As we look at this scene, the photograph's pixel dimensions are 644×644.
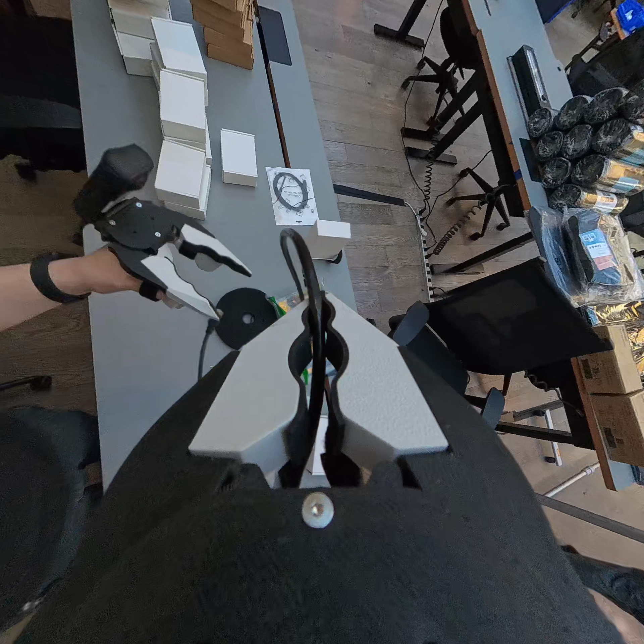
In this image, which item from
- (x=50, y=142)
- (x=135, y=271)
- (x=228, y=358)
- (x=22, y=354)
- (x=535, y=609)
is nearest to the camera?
(x=535, y=609)

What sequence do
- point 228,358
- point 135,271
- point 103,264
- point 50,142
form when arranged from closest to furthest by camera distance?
1. point 228,358
2. point 135,271
3. point 103,264
4. point 50,142

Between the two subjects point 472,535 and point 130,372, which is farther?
point 130,372

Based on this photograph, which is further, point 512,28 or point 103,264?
point 512,28

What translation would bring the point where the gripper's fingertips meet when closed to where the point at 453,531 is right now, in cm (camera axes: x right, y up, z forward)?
(2.5, -5.0, -10.6)

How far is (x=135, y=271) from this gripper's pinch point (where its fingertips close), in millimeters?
245

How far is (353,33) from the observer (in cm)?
232.2

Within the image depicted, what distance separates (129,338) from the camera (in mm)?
694

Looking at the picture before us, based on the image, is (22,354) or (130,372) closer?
(130,372)

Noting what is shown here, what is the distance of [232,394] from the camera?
0.079 meters

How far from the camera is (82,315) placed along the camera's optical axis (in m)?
1.274

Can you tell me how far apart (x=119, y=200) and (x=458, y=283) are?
7.788ft

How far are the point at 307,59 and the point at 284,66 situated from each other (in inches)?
56.04

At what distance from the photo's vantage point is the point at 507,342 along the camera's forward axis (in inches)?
44.88

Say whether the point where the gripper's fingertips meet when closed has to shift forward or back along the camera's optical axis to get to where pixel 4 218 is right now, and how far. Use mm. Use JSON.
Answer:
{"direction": "forward", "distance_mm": 1080}

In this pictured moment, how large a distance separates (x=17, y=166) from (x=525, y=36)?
292.7cm

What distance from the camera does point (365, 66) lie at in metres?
2.301

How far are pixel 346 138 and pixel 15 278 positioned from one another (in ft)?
7.529

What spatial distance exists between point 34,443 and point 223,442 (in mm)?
831

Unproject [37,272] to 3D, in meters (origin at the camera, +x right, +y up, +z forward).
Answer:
(-0.323, 0.056, 0.307)

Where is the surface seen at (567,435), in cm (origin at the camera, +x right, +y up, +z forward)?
(140.7, -65.1, 155.0)

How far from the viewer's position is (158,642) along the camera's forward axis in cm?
3.7

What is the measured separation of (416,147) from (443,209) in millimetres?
601

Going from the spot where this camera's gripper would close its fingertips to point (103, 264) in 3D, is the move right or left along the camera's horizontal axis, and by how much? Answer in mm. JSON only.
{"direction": "left", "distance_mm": 255}

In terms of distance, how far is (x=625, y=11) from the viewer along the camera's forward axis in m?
2.590

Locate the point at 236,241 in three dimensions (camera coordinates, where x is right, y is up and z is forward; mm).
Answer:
(-269, 254, 853)

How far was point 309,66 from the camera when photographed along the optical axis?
2062mm
